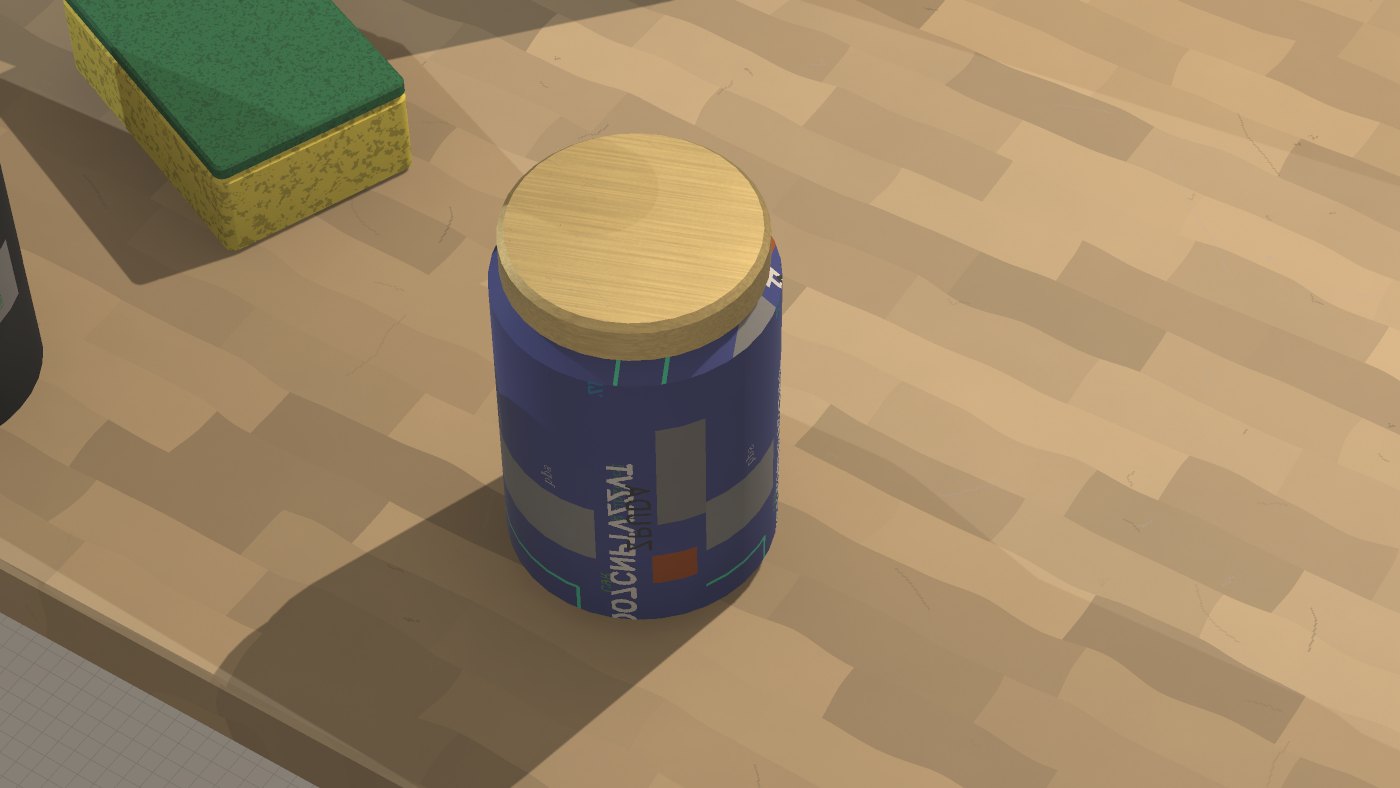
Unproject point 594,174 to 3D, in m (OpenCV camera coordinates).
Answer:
(-0.029, -0.061, 0.927)

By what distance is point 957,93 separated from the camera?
1.14 m

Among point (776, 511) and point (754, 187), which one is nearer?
point (754, 187)

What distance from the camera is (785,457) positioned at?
40.58 inches

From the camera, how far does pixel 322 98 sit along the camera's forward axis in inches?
42.42

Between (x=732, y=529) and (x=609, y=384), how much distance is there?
0.08 metres

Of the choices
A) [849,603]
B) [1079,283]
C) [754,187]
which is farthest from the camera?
[1079,283]

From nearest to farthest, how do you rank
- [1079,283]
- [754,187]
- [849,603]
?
[754,187]
[849,603]
[1079,283]

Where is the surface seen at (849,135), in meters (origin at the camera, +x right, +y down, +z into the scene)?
(0.051, -0.087, 1.122)

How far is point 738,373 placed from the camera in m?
0.92

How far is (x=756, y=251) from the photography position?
908mm

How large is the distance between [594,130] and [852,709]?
9.93 inches

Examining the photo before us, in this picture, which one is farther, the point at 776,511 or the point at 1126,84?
the point at 1126,84

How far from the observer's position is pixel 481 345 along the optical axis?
41.79 inches

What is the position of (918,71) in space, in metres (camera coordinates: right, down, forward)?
(0.075, -0.111, 1.142)

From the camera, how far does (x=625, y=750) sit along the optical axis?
0.96m

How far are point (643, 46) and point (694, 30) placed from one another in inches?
0.76

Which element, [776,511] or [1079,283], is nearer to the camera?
[776,511]

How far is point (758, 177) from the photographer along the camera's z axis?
3.641 ft

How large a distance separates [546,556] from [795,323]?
0.14 meters

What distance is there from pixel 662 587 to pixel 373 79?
217 mm

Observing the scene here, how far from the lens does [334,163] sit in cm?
108.7

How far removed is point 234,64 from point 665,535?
246mm
